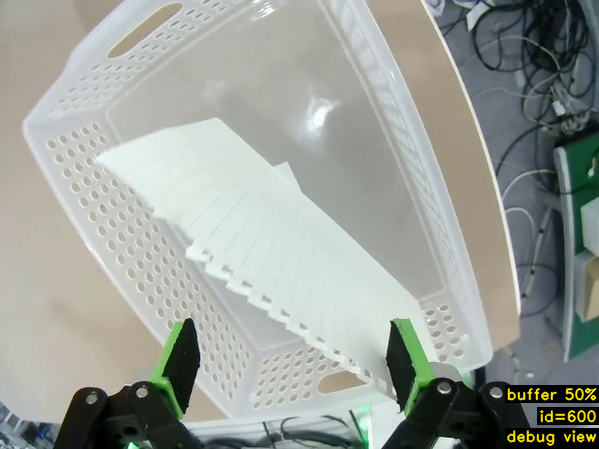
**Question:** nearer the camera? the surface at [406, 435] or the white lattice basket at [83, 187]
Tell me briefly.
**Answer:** the surface at [406, 435]

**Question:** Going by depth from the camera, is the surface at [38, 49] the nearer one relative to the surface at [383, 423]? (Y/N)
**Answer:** Y

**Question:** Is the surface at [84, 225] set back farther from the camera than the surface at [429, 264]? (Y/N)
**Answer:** N

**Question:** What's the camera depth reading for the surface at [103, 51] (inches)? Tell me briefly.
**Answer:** Maybe 6.0 in.

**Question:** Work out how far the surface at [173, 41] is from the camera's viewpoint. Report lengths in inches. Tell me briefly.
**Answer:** 7.4 in.

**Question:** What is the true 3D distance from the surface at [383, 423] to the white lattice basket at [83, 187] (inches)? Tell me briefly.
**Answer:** ~22.3 in

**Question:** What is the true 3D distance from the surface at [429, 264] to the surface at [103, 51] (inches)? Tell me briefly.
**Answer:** My estimate is 10.5 in.

